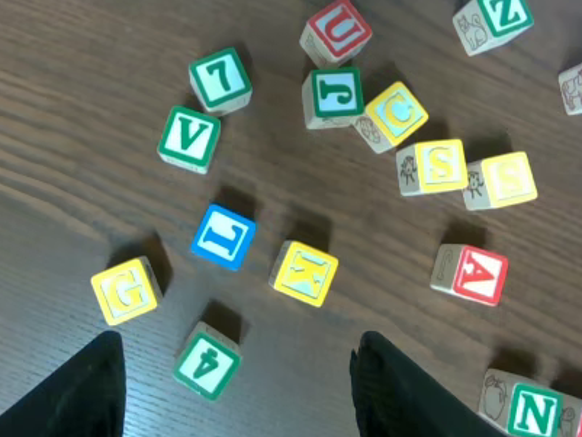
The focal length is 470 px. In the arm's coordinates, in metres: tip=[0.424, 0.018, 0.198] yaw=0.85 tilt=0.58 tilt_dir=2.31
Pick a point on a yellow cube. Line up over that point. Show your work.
Yellow cube: pixel (126, 291)
Spot straight below the gripper: (210, 284)
Offset right in the image ≈ -0.048 m
Offset up in the image ≈ -0.002 m
Image right, in the arm's axes = (cos(yaw), sin(yaw)) = (cos(0.85), sin(0.85)) = (0.660, 0.751)
Image up, in the arm's axes = (-sin(yaw), cos(yaw)) = (-0.751, 0.660)
Move = offset right × image right + offset up × image up = -0.048 × (0.660, 0.751) + (-0.002) × (-0.751, 0.660) = (-0.030, -0.037) m
New position = tip + move = (0.424, 0.018) + (-0.030, -0.037) = (0.394, -0.019) m
Distance to move = √((-0.030)² + (-0.037)²) = 0.048 m
Already lined up (within 0.02 m)? 0.048 ≥ 0.02, so no
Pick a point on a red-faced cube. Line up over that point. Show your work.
Red-faced cube: pixel (469, 272)
Spot straight below the gripper: (210, 284)
Offset right in the image ≈ 0.152 m
Offset up in the image ≈ 0.009 m
Image right, in the arm's axes = (cos(yaw), sin(yaw)) = (cos(0.85), sin(0.85)) = (0.660, 0.751)
Image up, in the arm's axes = (-sin(yaw), cos(yaw)) = (-0.751, 0.660)
Move = offset right × image right + offset up × image up = 0.152 × (0.660, 0.751) + 0.009 × (-0.751, 0.660) = (0.094, 0.120) m
New position = tip + move = (0.424, 0.018) + (0.094, 0.120) = (0.518, 0.138) m
Distance to move = √(0.094² + 0.120²) = 0.152 m
Already lined up (within 0.02 m)? 0.152 ≥ 0.02, so no
